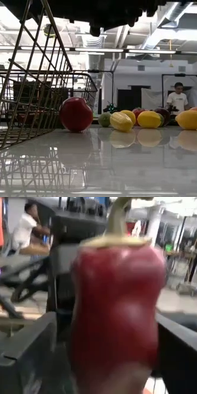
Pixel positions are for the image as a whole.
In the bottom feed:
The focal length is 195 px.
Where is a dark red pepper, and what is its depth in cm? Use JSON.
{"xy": [116, 299], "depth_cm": 7.7}
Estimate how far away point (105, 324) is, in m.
0.08
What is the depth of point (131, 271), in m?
0.07
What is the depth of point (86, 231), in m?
0.20
